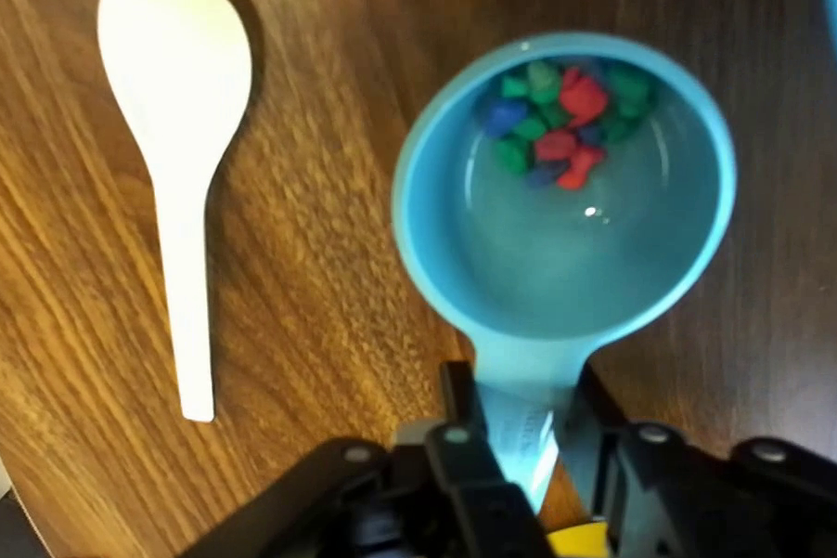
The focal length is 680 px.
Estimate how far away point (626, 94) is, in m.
0.14
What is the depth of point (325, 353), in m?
0.23
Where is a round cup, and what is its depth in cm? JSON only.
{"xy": [552, 266], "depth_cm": 16.6}
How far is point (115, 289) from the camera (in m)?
0.22
